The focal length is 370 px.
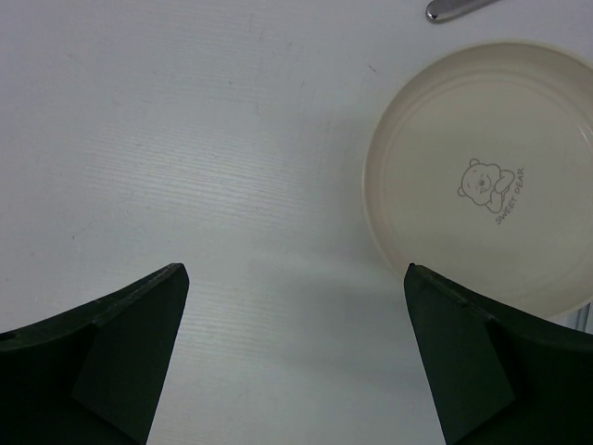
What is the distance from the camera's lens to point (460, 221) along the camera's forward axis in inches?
10.81

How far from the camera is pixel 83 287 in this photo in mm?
282

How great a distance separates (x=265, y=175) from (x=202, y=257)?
0.258 feet

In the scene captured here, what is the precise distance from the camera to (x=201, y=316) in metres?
0.280

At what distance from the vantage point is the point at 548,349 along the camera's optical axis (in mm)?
63

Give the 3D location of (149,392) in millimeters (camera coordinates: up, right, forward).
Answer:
(-54, -45, 114)

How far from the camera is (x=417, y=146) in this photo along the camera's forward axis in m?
0.275

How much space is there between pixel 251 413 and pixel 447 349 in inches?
8.76

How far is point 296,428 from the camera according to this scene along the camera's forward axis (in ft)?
0.920

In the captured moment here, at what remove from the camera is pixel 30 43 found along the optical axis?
0.280 m

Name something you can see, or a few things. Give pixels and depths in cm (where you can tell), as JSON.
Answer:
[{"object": "metal utensil", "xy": [460, 9]}, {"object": "cream bear-print plate", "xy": [482, 176], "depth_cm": 27.4}]

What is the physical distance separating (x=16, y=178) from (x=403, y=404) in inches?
13.71

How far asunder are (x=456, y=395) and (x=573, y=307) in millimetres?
217

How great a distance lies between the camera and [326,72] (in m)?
0.276

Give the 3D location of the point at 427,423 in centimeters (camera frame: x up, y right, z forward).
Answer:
(-15.6, 10.4, 27.9)
